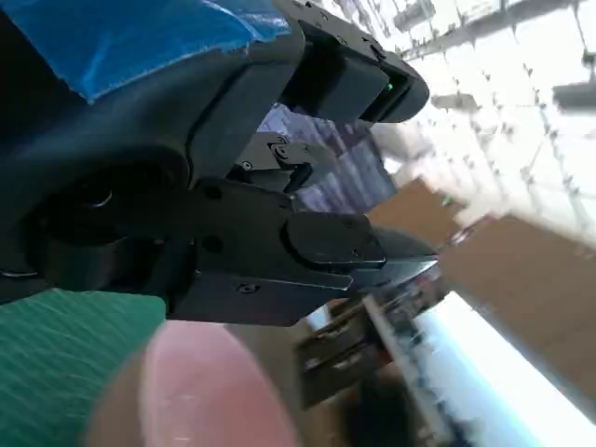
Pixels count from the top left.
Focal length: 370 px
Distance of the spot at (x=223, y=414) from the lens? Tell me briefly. Approximately 14.2 in.
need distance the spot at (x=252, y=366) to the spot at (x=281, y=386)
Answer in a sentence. My estimate is 93.6 in.
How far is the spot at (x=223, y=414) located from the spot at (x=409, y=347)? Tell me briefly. Close to 104.2 in.
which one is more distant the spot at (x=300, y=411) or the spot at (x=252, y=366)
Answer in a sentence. My answer is the spot at (x=300, y=411).
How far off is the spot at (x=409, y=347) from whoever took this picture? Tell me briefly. Roughly 107.6 in.
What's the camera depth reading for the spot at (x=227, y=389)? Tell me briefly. Estimated at 14.4 in.
